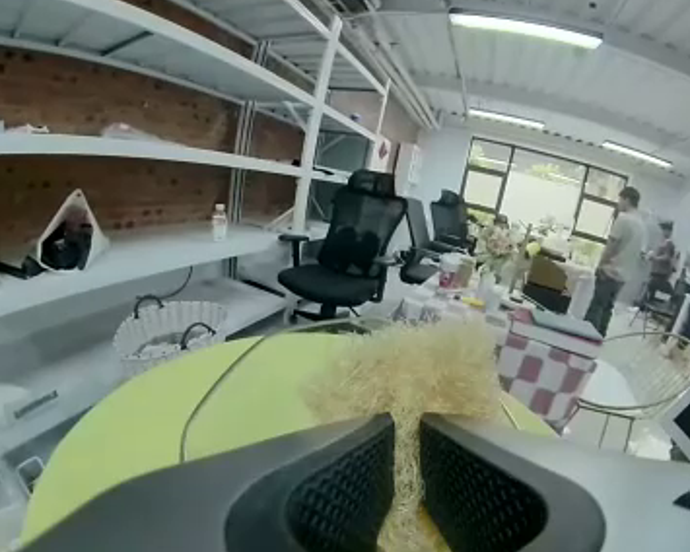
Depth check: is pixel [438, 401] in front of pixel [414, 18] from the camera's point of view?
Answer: yes
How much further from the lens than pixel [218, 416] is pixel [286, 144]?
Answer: around 2.14 m
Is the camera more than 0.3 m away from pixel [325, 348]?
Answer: yes
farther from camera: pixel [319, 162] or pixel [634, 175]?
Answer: pixel [634, 175]
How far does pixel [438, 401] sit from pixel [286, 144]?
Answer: around 2.70 m
